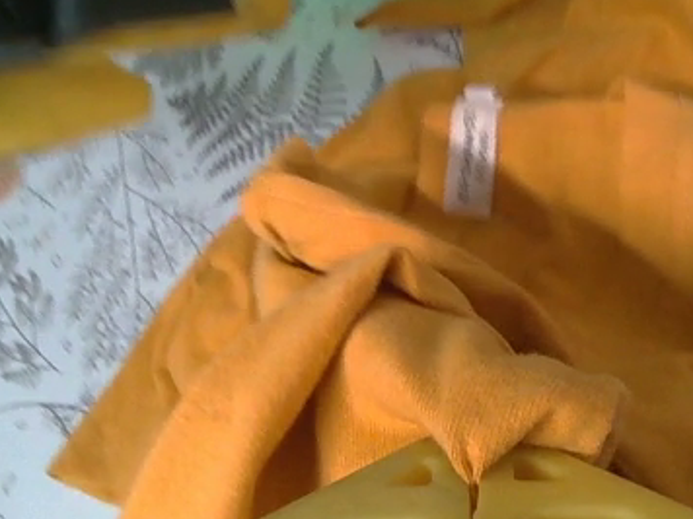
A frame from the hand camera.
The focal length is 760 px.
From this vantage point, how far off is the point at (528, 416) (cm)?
About 8.3 centimeters from the camera.
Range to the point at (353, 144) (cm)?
It's roughly 32.3 centimeters from the lens.
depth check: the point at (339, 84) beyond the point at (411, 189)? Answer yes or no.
Yes
